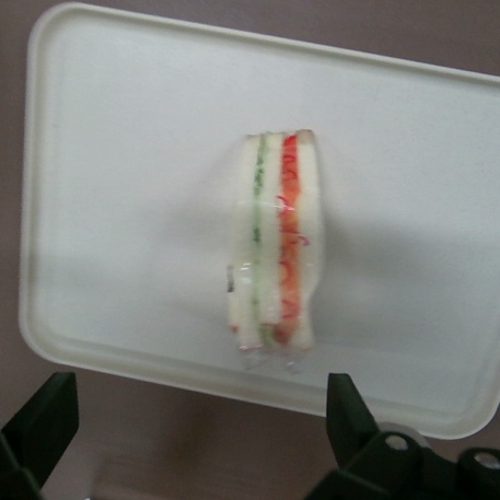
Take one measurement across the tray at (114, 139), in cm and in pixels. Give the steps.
Actual span ≈ 27.3 cm
Edges: (256, 403), (319, 46)
Apparent span = √((319 - 256)² + (403 - 46)²) = 363 px
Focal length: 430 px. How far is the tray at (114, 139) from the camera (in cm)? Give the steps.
Depth = focal length · actual span / apparent span = 430 · 27.3 / 363 = 32.3 cm
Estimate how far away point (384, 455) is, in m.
0.099
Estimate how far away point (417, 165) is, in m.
0.290
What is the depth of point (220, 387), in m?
0.349
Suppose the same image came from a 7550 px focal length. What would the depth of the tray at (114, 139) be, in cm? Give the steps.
Depth = focal length · actual span / apparent span = 7550 · 27.3 / 363 = 567.8 cm
